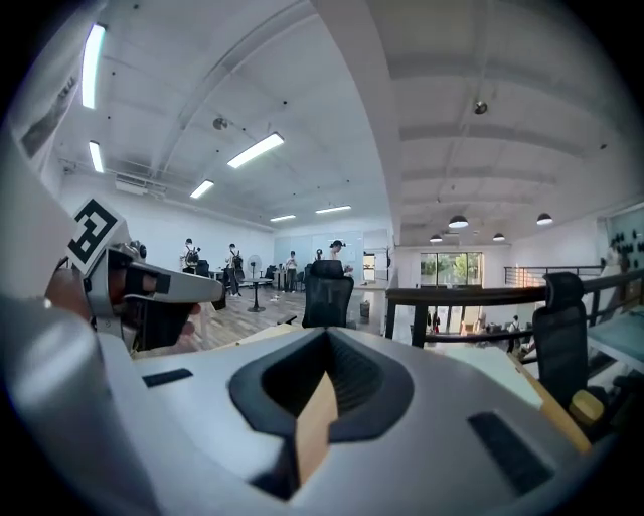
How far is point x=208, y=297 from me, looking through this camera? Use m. 0.152
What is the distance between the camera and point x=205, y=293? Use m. 0.150
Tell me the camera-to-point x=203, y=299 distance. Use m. 0.146
